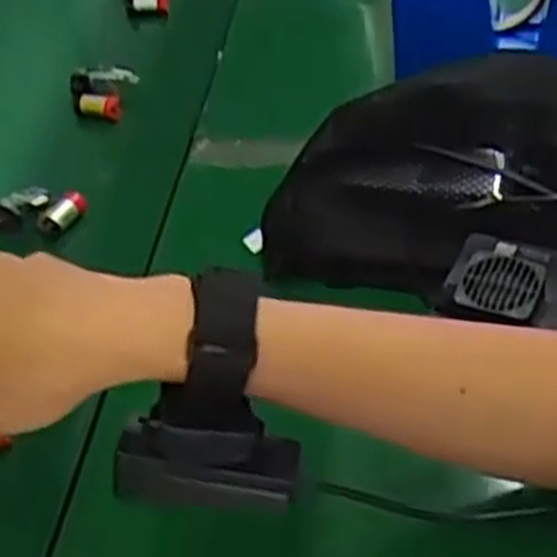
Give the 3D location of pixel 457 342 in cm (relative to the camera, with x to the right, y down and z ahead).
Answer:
(7.4, 2.6, 37.6)

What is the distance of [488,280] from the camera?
0.467 metres

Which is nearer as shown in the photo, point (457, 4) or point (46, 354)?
point (46, 354)

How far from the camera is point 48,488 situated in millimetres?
546

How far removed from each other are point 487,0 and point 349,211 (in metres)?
0.220

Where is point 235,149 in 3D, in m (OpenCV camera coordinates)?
(-0.030, -0.093, 0.684)

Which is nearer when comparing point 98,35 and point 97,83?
point 97,83

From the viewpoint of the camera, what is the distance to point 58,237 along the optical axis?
0.644 m

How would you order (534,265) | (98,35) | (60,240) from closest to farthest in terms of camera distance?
1. (534,265)
2. (60,240)
3. (98,35)

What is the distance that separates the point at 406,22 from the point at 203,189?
19.5 cm

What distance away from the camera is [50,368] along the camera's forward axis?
33.7 cm

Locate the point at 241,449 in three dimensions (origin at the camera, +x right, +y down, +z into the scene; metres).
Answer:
(-0.014, 0.066, 0.350)

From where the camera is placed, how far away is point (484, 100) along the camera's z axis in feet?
1.841

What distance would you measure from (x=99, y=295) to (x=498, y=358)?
0.161 meters

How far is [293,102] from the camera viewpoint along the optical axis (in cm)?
101.6

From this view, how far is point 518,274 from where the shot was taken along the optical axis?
1.538 ft

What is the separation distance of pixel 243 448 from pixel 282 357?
0.040 metres

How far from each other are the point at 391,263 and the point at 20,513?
0.869 ft

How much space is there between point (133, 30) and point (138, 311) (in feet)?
1.854

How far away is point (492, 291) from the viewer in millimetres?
461

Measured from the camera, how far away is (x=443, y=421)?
0.369 metres

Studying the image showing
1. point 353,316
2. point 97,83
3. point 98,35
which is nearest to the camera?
point 353,316

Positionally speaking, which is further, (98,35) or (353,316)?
(98,35)
